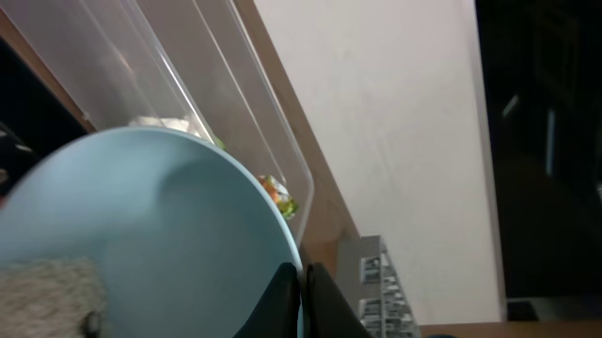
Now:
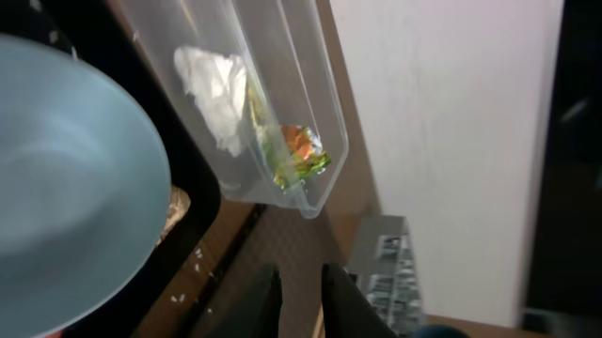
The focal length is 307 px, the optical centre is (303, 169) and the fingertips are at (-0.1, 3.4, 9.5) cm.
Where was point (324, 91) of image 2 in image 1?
[281, 134]
